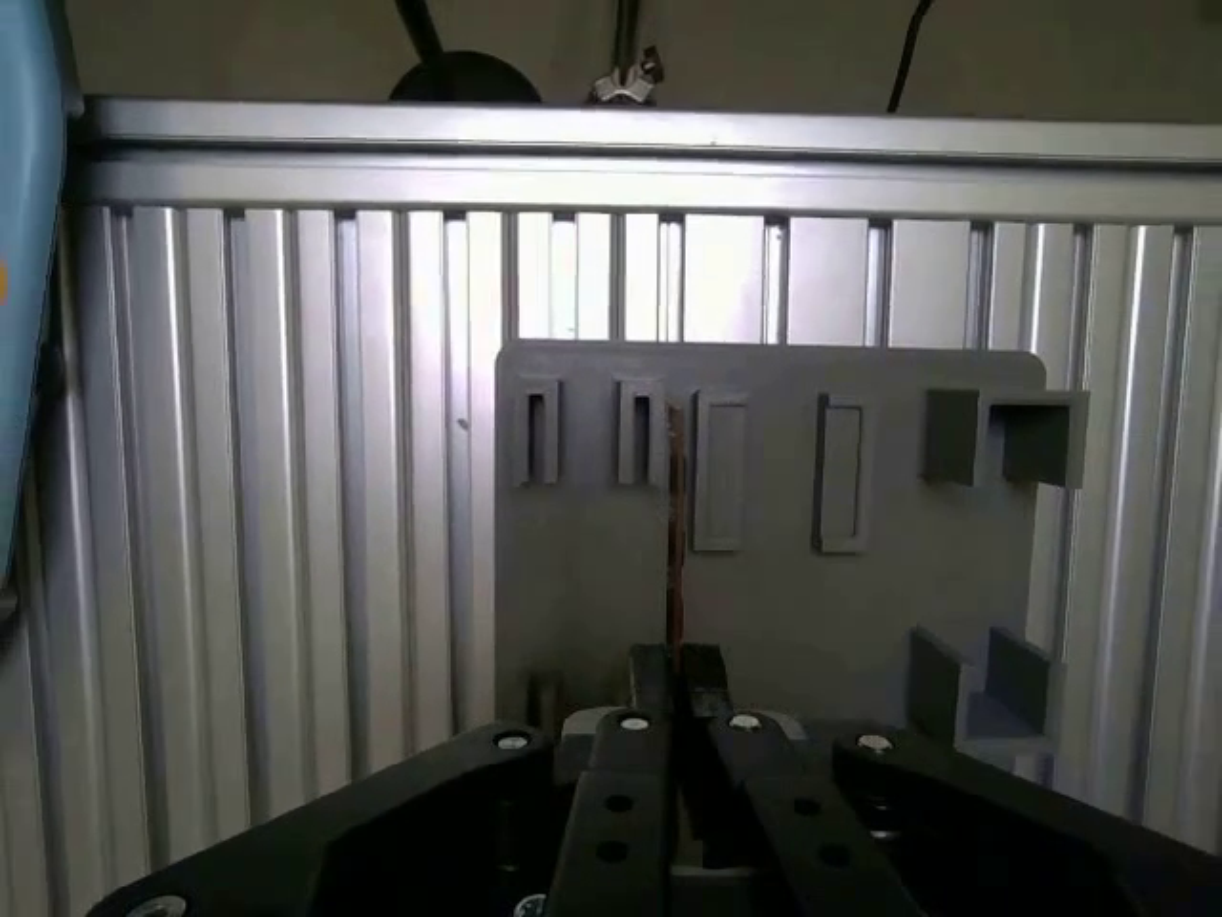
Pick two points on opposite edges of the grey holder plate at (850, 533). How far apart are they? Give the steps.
Physical span ≈ 20.5 cm
Edges: (497, 515), (1030, 554)
Span in pixels = √((1030 - 497)² + (554 - 515)²) = 534 px
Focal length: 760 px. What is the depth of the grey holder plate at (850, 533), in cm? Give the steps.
Distance = focal length × physical span / span in pixels = 760 × 20.5 / 534 = 29.2 cm
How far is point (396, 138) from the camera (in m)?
0.269
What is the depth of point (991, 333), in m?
0.286
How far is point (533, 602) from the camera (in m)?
0.281
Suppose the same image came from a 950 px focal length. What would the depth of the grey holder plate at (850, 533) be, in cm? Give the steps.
Distance = focal length × physical span / span in pixels = 950 × 20.5 / 534 = 36.5 cm
